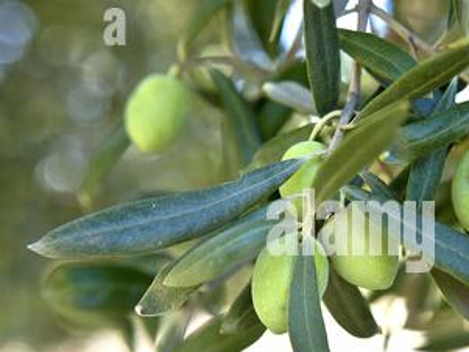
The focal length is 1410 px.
### Find the depth of the green leaf at [161, 218].
302 mm

### What's the z-distance of the ripe green olive at [281, 281] from the camera?
305 mm

### The point at [133, 209] — depth?
301 mm

